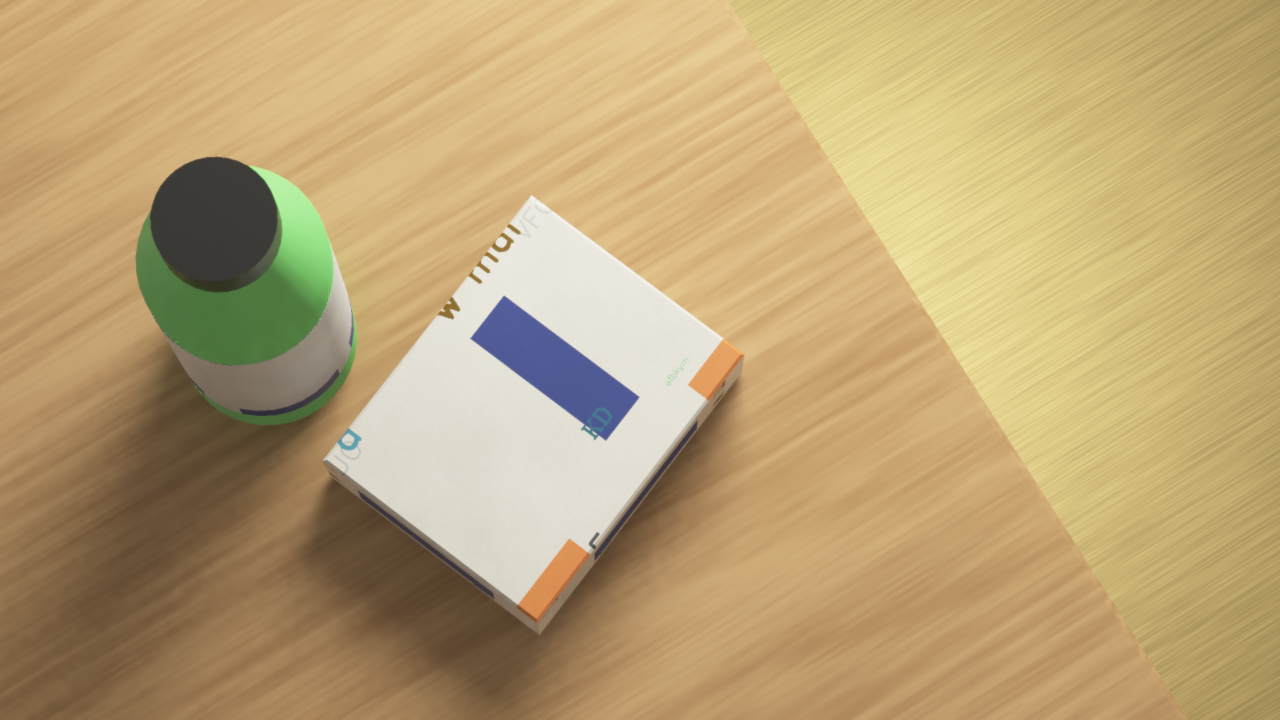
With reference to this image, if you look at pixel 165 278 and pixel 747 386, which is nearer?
pixel 165 278

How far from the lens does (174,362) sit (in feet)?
3.550

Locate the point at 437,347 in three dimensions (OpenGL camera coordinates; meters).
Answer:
(-0.053, 0.003, -1.055)

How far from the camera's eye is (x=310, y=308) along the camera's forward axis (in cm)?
97.9

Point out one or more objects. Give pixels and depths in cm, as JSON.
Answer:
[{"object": "bottle", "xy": [247, 290], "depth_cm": 95.6}]

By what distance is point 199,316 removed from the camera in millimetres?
965

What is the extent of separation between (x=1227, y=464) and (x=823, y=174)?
2.696 feet

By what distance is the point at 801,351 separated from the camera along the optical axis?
1083 millimetres

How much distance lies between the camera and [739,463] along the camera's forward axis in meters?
1.078

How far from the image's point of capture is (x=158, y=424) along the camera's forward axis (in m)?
1.079

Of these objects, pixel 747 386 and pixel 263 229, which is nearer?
pixel 263 229

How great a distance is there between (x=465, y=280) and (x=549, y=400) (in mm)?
39

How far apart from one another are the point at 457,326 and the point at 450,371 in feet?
0.040

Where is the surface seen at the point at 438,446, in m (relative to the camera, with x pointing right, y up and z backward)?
(-0.053, -0.023, -1.051)

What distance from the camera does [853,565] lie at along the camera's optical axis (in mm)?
1072

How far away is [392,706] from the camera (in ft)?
3.494

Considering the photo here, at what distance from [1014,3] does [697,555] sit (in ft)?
2.917

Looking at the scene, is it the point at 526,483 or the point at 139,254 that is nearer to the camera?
the point at 139,254
